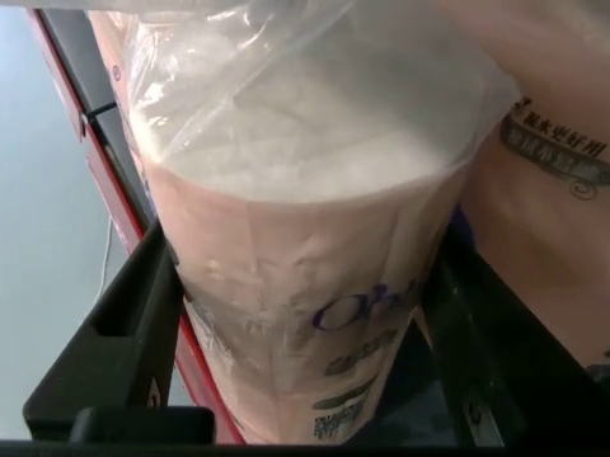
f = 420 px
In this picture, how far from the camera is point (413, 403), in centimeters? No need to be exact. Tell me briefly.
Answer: Roughly 23 centimeters.
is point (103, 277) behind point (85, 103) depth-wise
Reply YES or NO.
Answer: YES
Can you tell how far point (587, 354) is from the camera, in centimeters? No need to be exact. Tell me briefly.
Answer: It's roughly 16 centimeters from the lens.
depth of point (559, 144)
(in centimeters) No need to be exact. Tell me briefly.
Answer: Roughly 11 centimeters from the viewpoint.
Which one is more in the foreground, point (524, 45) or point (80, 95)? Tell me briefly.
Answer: point (524, 45)
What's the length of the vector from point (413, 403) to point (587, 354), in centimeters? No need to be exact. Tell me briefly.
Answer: My estimate is 10 centimeters.
